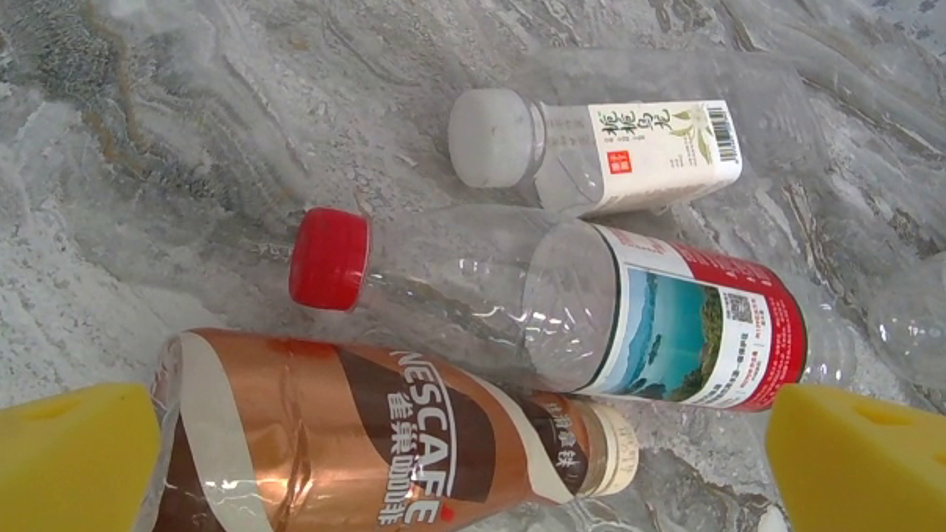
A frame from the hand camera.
How far in front of the tool tip does the copper-brown bottle located at (366,446) sit along the gripper's axis, ignoring sideways offset? ~43 mm
Identify whether the copper-brown bottle located at (366,446) is left or right of the gripper in the image. Left
How far above or below the gripper's pointing line is the copper-brown bottle located at (366,446) in the wrist camera image? 55 mm down
